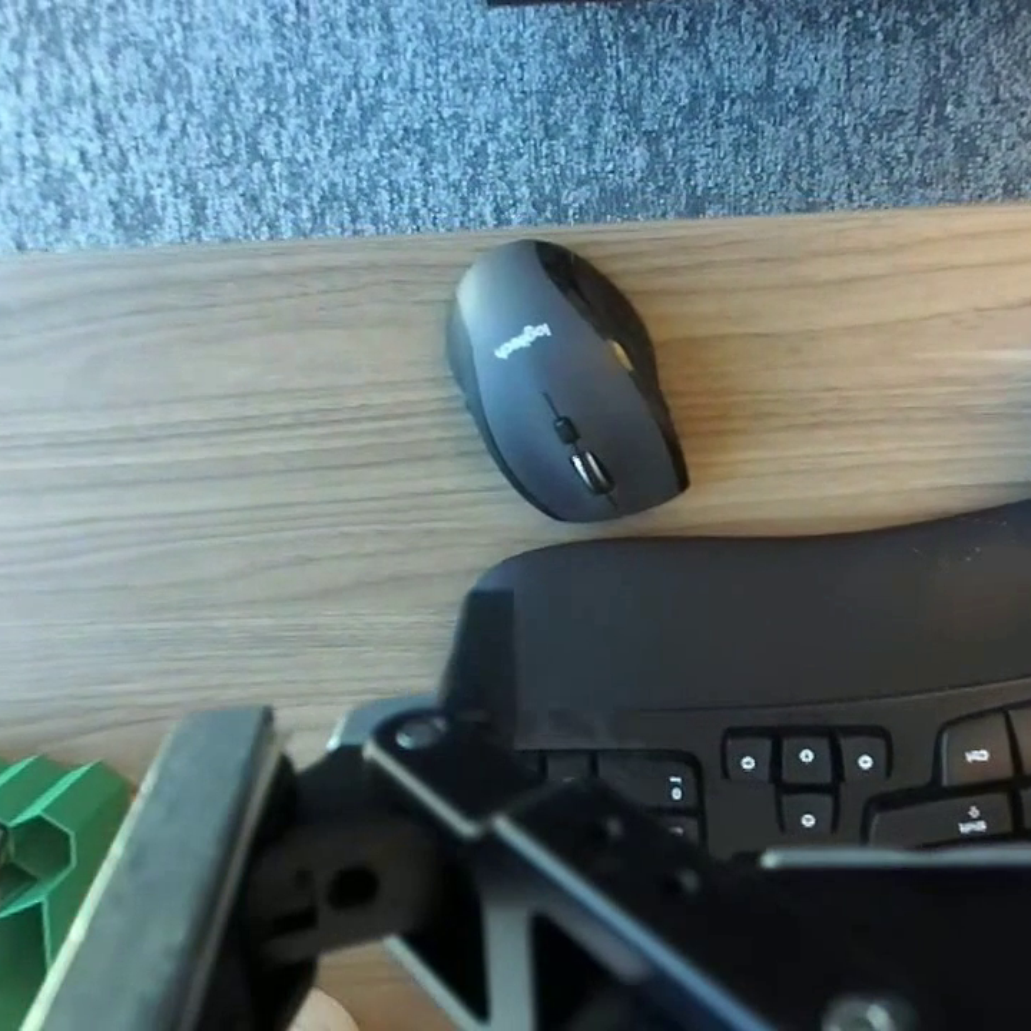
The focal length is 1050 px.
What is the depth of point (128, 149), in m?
1.111
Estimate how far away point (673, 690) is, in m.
0.382
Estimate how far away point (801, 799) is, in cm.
37.7
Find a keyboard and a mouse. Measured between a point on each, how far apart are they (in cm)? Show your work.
Keyboard: pixel (805, 689), depth ≈ 37.7 cm
Mouse: pixel (550, 348), depth ≈ 34.9 cm
Gap across the image ≈ 14.8 cm
Depth gap = 37.7 − 34.9 = 2.8 cm
Distance = √(gap across the image² + depth gap²) = √(14.8² + 2.8²) = 15.1 cm
